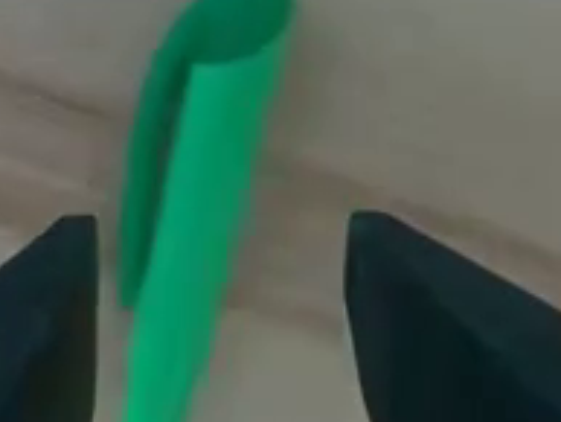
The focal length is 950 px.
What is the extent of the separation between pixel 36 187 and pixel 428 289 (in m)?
0.070

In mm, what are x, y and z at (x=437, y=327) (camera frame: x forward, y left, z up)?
(87, -13, -10)

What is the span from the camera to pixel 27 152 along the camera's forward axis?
13.5 cm

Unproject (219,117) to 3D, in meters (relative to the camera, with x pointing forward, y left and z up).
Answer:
(0.120, 0.008, 0.012)

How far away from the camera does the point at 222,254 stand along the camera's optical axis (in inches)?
5.13

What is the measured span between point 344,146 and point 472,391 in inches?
2.14

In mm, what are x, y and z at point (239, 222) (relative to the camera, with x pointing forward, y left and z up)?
(135, 6, -1)

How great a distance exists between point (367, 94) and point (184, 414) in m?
0.055

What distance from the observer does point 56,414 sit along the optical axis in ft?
0.257

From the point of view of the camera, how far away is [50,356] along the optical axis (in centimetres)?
7.5

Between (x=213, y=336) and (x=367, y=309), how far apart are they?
0.045 meters

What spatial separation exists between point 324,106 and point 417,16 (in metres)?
0.017

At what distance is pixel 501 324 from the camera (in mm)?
83

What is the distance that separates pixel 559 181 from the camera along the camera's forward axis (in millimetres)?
129

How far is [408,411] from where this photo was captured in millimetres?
94

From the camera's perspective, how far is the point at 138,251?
13.6 cm

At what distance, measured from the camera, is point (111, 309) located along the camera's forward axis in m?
0.143
